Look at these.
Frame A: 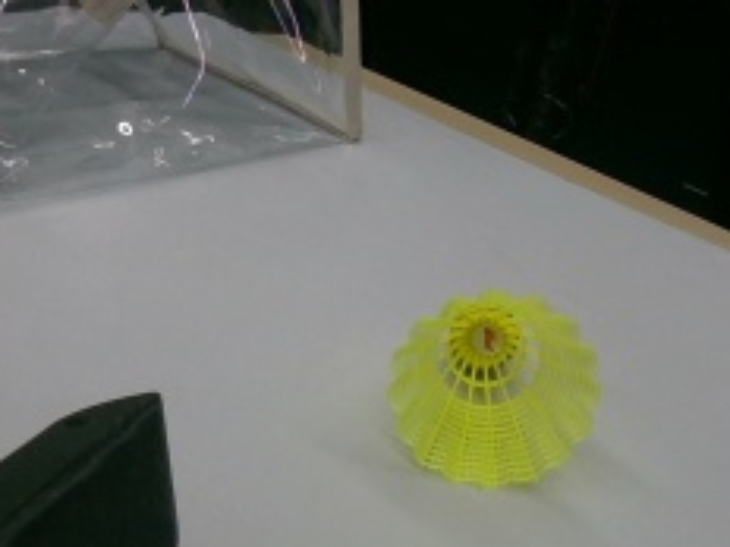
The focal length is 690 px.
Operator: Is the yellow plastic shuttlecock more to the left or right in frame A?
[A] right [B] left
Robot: [A]
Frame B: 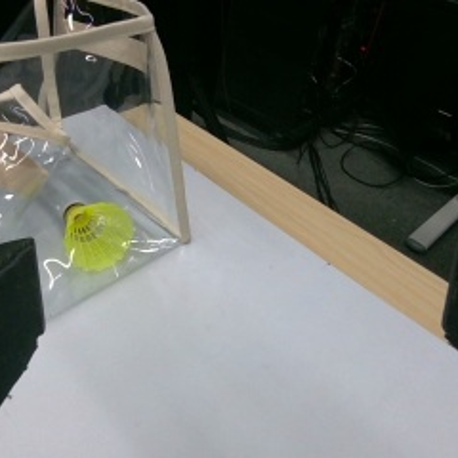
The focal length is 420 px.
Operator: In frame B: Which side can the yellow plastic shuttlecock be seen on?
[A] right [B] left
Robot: [B]
